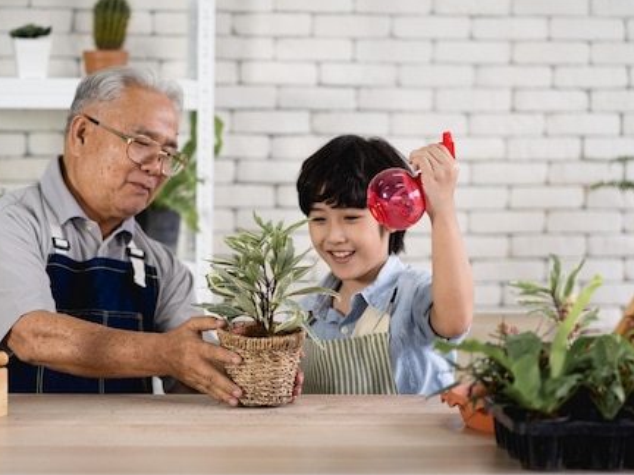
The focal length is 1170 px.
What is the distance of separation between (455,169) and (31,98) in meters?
2.18

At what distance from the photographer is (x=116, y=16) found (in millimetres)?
4151

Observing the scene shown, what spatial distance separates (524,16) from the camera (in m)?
4.55

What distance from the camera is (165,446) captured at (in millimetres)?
1807

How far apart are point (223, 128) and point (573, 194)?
1383mm

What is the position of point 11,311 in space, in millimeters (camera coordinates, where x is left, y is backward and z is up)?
(643, -2439, -156)

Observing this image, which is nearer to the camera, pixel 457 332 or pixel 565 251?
pixel 457 332

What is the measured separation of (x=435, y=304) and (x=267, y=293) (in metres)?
0.41

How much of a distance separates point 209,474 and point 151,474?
8cm

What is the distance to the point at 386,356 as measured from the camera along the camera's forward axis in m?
2.60

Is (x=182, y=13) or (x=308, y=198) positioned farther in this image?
(x=182, y=13)

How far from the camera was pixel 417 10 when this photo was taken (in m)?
4.50

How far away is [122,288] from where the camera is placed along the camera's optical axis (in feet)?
9.09

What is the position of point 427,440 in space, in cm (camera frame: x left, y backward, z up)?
(-18, -192, -33)

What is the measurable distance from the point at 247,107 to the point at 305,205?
1778mm

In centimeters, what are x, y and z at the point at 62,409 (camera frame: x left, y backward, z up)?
(47, -213, -32)

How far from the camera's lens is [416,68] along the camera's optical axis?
451 cm

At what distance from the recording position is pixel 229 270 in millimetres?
2173

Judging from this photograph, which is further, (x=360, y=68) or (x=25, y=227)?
(x=360, y=68)

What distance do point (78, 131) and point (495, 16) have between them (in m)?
2.22

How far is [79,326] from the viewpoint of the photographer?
2.36 metres
